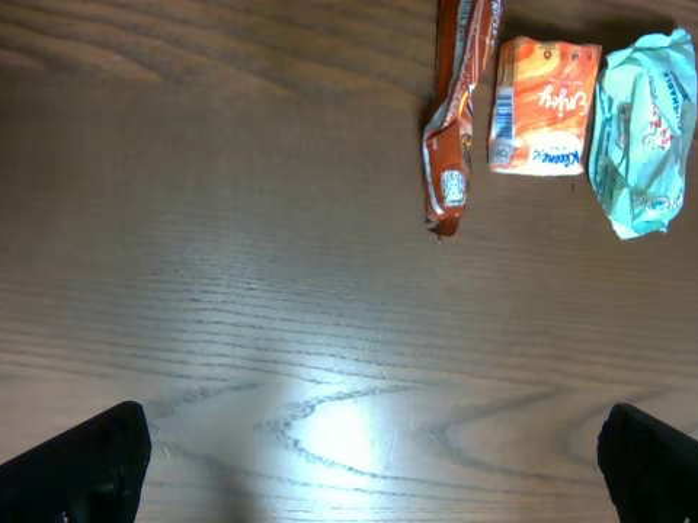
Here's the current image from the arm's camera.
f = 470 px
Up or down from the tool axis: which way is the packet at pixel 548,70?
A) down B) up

B

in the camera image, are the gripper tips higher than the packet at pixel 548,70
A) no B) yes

A

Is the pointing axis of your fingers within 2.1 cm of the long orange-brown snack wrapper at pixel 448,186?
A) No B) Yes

A

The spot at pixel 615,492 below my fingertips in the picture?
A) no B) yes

B

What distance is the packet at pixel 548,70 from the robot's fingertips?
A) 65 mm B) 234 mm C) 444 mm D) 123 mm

B

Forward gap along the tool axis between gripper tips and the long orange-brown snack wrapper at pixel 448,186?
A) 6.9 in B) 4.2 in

A

